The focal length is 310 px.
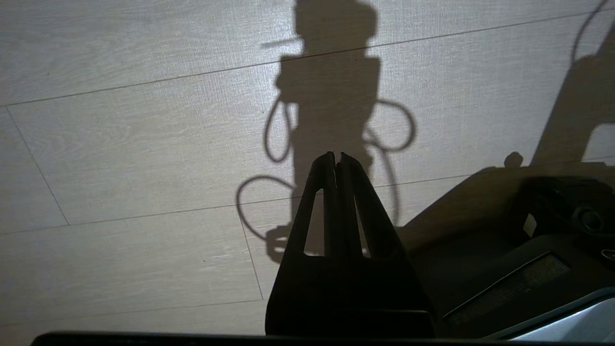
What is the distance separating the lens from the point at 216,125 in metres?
0.44

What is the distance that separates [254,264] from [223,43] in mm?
346

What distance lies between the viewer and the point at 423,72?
404mm

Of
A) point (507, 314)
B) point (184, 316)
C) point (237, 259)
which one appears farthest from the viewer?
point (184, 316)

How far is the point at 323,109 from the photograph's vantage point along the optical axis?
0.42 m

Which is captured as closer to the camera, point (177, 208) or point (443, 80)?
point (443, 80)

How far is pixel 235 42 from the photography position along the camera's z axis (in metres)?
0.39

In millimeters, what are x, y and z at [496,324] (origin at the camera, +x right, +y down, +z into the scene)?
(166, 130, 275)

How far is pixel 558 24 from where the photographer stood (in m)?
0.38

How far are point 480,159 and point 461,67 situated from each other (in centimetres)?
13.5

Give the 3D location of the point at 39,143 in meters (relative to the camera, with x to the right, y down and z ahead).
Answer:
(-0.394, -0.048, 0.456)

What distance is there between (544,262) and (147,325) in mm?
644

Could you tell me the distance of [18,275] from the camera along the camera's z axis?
22.02 inches

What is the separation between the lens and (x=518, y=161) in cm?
44.9

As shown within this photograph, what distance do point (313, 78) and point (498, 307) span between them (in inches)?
12.81

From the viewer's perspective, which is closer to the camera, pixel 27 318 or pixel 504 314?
pixel 504 314

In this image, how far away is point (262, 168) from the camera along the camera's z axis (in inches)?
18.13

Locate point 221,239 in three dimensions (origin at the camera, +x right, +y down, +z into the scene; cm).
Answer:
(-14.2, 10.1, 51.2)

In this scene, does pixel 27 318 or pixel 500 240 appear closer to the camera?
pixel 500 240

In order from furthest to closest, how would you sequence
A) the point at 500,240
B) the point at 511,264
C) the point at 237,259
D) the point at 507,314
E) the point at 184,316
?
the point at 184,316, the point at 237,259, the point at 500,240, the point at 511,264, the point at 507,314

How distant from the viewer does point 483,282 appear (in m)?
0.31

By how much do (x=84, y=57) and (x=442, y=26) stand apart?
45.8 centimetres

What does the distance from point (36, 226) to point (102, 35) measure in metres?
0.34
